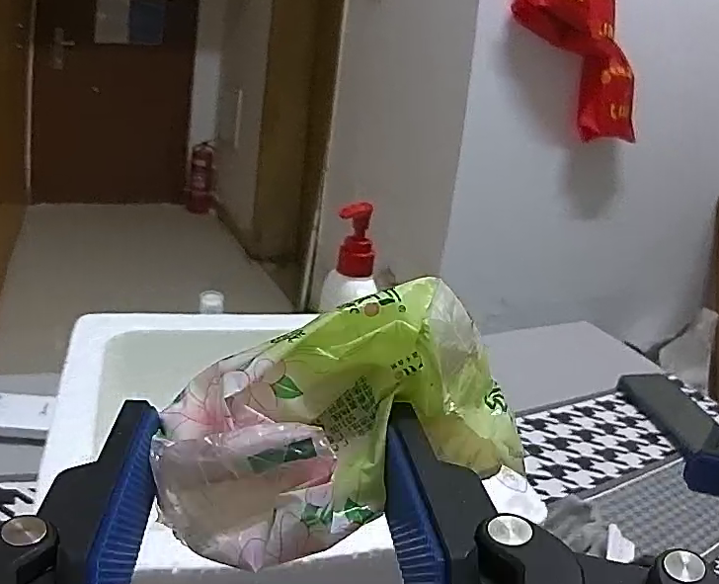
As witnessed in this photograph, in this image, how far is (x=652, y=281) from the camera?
2083mm

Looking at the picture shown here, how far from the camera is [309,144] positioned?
2.731 m

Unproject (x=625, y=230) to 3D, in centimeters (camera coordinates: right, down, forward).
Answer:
(90.4, -19.2, 190.9)

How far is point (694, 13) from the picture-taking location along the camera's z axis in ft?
5.669

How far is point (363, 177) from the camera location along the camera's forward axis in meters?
1.992

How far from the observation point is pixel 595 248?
1868 mm

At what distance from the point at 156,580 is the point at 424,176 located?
159.3 cm

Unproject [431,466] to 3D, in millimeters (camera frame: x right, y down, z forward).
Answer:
(12, 29, 97)

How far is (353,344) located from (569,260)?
1.846 m

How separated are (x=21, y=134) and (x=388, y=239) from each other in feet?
7.777

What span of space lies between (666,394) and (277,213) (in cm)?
258.0

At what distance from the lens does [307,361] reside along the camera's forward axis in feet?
0.365

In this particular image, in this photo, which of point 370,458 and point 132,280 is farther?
point 132,280

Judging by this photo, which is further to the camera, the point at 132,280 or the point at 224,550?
the point at 132,280

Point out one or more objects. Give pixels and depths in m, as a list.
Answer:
- crumpled green-and-pink plastic packet (340,440): 0.111 m

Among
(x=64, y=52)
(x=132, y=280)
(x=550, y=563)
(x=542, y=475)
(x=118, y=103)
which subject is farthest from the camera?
(x=118, y=103)

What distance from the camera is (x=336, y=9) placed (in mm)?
2169

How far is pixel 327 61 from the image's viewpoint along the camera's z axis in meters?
2.316
